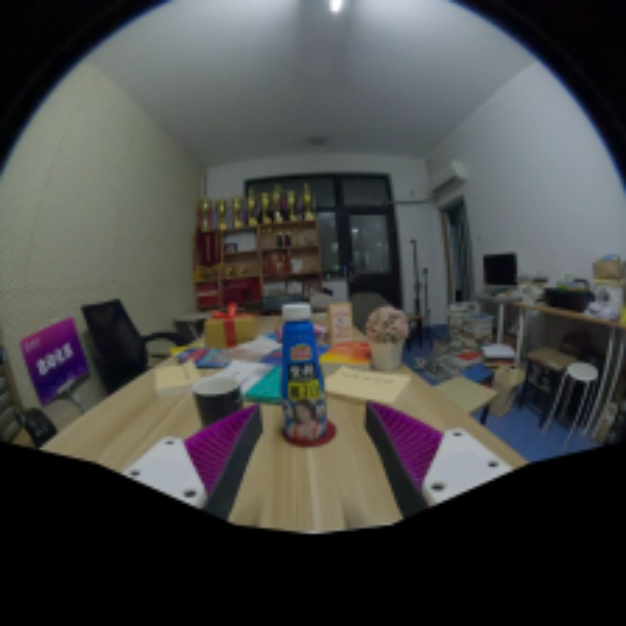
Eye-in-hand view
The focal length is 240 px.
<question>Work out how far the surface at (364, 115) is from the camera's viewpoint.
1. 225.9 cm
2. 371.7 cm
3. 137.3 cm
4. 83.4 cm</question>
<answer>1</answer>
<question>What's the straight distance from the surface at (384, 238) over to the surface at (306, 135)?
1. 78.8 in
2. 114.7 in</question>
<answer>1</answer>
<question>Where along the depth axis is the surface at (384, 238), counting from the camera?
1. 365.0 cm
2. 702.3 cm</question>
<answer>1</answer>
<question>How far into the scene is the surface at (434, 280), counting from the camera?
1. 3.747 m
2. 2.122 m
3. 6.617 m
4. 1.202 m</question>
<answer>1</answer>
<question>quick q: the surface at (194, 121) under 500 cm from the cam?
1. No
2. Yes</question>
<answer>2</answer>
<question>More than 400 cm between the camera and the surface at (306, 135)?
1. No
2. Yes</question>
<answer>1</answer>
